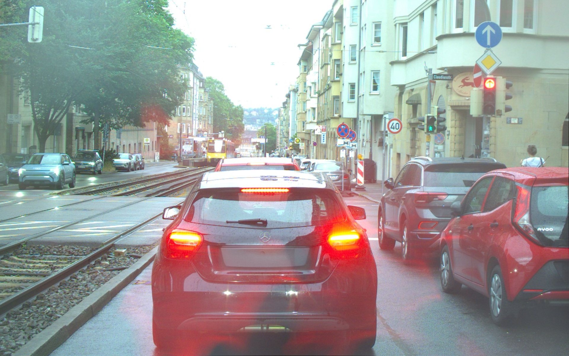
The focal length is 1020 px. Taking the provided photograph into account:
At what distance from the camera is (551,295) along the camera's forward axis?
877 centimetres

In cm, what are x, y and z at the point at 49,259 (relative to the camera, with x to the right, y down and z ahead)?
(-367, 133, 1599)

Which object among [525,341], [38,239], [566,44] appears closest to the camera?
[525,341]

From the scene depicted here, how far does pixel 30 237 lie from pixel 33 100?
53.0 m

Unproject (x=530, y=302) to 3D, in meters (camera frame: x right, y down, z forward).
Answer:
(2.19, 1.12, 8.99)

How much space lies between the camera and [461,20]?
115ft

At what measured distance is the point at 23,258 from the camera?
1576 centimetres

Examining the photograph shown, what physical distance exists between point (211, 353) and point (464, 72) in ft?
95.5

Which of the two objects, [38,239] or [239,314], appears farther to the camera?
[38,239]

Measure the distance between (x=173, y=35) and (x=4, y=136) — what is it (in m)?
16.6

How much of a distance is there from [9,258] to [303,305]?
9.01 m

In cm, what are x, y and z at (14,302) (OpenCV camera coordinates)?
(-298, 141, 1128)

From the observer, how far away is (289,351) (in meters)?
7.58

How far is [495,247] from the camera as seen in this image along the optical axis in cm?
960

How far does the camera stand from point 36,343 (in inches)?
319

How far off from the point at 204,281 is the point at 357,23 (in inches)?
2613

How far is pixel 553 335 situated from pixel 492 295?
898 mm

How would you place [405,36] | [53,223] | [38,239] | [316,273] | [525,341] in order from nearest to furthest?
[316,273] → [525,341] → [38,239] → [53,223] → [405,36]

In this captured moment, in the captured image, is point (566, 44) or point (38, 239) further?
point (566, 44)

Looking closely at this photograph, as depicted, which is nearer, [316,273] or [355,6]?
[316,273]

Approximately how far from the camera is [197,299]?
7559mm

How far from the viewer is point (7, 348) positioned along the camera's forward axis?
26.8 feet

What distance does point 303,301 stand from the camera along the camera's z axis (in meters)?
7.56
